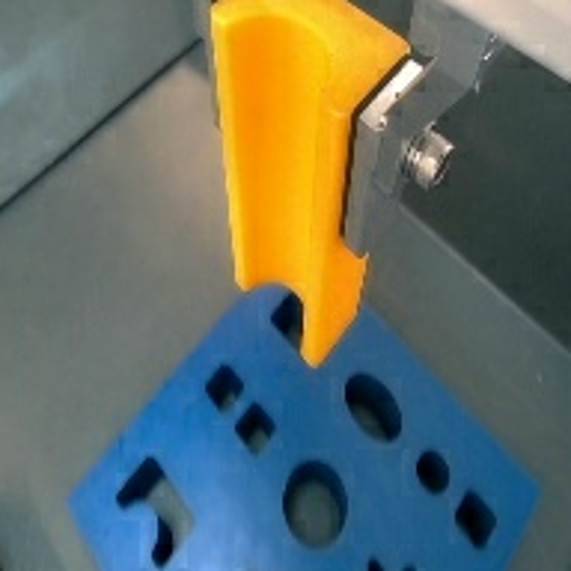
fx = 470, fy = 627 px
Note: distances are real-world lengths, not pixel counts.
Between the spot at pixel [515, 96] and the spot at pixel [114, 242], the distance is 36.5 centimetres.
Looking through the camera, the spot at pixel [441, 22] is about 9.4 centimetres away.
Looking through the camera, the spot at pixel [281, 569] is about 30.2 centimetres away.
